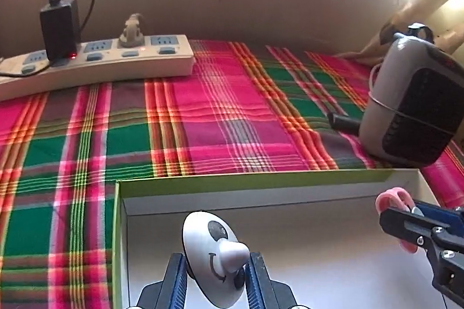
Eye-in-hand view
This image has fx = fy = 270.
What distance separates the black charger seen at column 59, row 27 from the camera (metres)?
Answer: 0.218 metres
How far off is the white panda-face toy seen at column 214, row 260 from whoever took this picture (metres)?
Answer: 0.105 metres
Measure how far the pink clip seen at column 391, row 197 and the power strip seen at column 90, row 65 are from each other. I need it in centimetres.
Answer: 29.9 centimetres
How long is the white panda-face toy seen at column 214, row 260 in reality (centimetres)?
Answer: 4.0 centimetres
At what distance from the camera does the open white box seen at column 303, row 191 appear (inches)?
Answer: 7.2 inches
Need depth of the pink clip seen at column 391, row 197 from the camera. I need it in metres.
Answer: 0.154 metres
